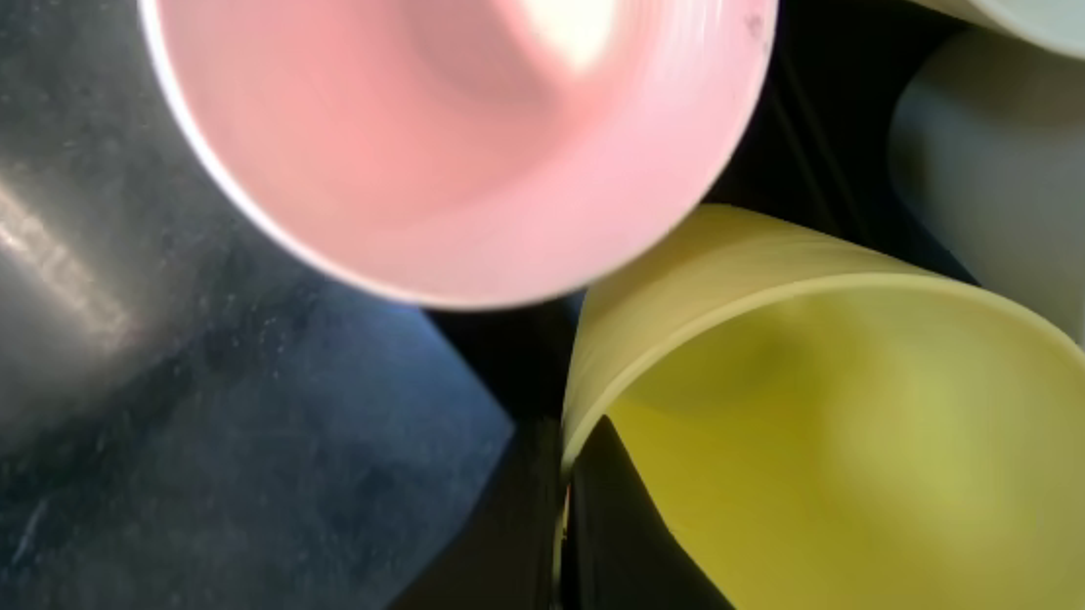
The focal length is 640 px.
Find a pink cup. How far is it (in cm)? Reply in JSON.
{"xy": [462, 75], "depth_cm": 14.7}
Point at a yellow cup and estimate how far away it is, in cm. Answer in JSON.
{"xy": [880, 466], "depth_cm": 12.2}
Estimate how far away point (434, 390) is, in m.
0.198
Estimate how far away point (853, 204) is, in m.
0.178
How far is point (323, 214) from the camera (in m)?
0.088
